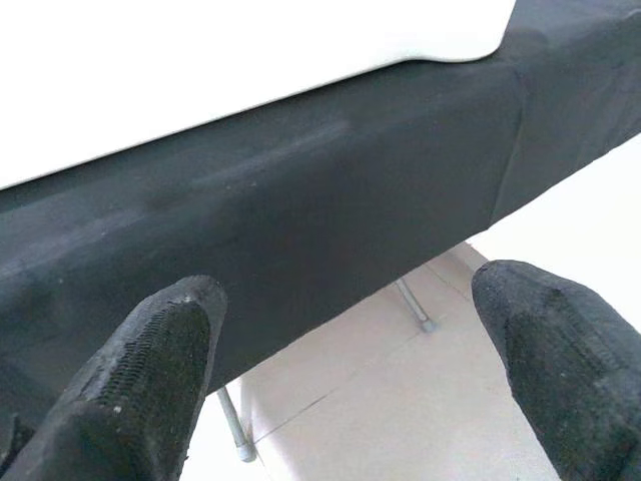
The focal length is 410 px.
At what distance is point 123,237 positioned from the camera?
0.512 feet

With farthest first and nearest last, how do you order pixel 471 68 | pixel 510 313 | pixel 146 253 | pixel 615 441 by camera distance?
pixel 471 68 → pixel 146 253 → pixel 510 313 → pixel 615 441

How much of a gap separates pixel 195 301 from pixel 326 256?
0.136m

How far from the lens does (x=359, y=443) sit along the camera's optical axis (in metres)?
0.788

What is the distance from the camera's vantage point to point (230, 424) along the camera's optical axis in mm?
809

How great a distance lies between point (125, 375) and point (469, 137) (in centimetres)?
21.1

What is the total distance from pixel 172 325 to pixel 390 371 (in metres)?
0.859

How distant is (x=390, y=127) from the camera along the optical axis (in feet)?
0.644

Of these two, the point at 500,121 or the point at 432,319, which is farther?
the point at 432,319

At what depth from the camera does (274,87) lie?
0.187 meters

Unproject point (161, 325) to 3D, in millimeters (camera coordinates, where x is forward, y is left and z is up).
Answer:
(74, 29, -15)

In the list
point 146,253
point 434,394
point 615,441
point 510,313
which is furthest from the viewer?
point 434,394

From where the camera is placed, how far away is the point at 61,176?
170 millimetres

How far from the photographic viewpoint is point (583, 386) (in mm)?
63

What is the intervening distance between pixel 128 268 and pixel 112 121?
59 millimetres

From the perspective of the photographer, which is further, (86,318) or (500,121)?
(500,121)

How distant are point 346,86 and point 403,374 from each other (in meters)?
0.765

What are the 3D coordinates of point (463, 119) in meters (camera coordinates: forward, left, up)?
(0.215, -0.074, 0.064)

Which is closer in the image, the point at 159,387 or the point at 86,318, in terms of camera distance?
the point at 159,387

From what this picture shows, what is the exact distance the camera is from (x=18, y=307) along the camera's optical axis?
0.480ft

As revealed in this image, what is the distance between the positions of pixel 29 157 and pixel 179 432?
0.140m

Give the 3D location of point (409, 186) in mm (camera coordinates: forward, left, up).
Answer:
(221, -47, 29)

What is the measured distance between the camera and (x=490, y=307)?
0.301ft
